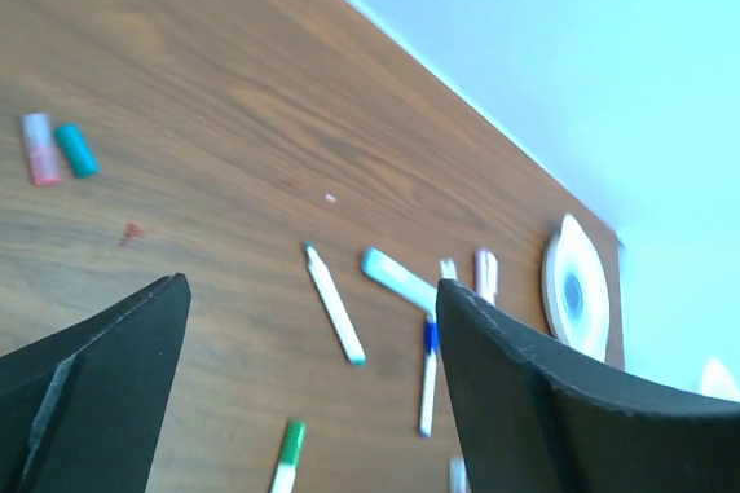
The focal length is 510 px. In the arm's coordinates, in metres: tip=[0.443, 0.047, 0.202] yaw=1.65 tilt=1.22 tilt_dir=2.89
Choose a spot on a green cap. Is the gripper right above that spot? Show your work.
Green cap: at (294, 439)
Where the gripper would land: (89, 307)
Error right in the image ≈ 0.148 m
Error up in the image ≈ -0.087 m
Image right, in the arm's axes = (cos(yaw), sin(yaw)) = (cos(1.65), sin(1.65)) = (-0.079, 0.997)
Image up, in the arm's axes = (-sin(yaw), cos(yaw)) = (-0.997, -0.079)
Move = error right · image right + error up · image up = 0.148 · (-0.079, 0.997) + (-0.087) · (-0.997, -0.079) = (0.075, 0.154) m
New position = tip + move = (0.443, 0.047) + (0.075, 0.154) = (0.518, 0.201) m
Length of the move = √(0.075² + 0.154²) = 0.171 m
Lined up (within 0.02 m)? 0.171 ≥ 0.02, so no
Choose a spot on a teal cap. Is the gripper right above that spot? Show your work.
Teal cap: at (75, 148)
Where the gripper would land: (89, 307)
Error right in the image ≈ -0.021 m
Error up in the image ≈ 0.090 m
Image right, in the arm's axes = (cos(yaw), sin(yaw)) = (cos(1.65), sin(1.65)) = (-0.079, 0.997)
Image up, in the arm's axes = (-sin(yaw), cos(yaw)) = (-0.997, -0.079)
Move = error right · image right + error up · image up = -0.021 · (-0.079, 0.997) + 0.090 · (-0.997, -0.079) = (-0.088, -0.028) m
New position = tip + move = (0.443, 0.047) + (-0.088, -0.028) = (0.355, 0.019) m
Length of the move = √((-0.088)² + (-0.028)²) = 0.092 m
Lined up (within 0.02 m)? 0.092 ≥ 0.02, so no
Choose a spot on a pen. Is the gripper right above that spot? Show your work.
Pen: at (320, 273)
Where the gripper would land: (89, 307)
Error right in the image ≈ 0.172 m
Error up in the image ≈ 0.033 m
Image right, in the arm's axes = (cos(yaw), sin(yaw)) = (cos(1.65), sin(1.65)) = (-0.079, 0.997)
Image up, in the arm's axes = (-sin(yaw), cos(yaw)) = (-0.997, -0.079)
Move = error right · image right + error up · image up = 0.172 · (-0.079, 0.997) + 0.033 · (-0.997, -0.079) = (-0.046, 0.169) m
New position = tip + move = (0.443, 0.047) + (-0.046, 0.169) = (0.397, 0.216) m
Length of the move = √((-0.046)² + 0.169²) = 0.175 m
Lined up (within 0.02 m)? 0.175 ≥ 0.02, so no
